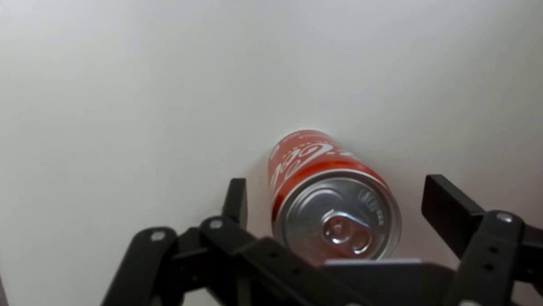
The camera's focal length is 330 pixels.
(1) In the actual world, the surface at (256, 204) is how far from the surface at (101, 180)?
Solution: About 11.2 cm, straight-line.
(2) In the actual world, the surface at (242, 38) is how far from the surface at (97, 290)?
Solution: About 21.9 cm, straight-line.
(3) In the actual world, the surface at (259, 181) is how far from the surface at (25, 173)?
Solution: About 16.4 cm, straight-line.
